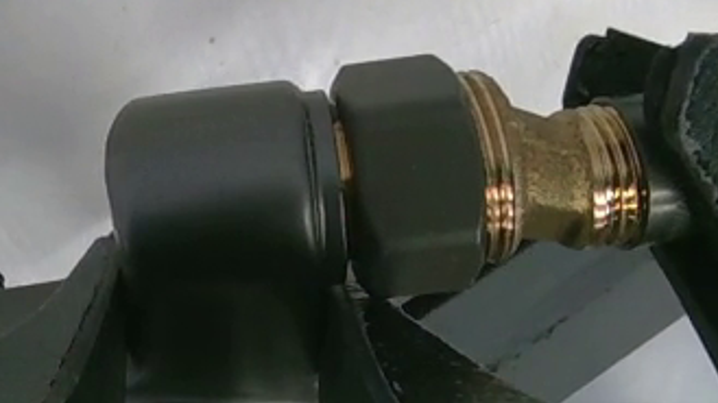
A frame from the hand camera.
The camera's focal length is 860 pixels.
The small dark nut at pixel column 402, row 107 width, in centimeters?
I'd put it at 1.8 cm.
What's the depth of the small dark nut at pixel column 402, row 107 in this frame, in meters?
0.121 m, roughly.
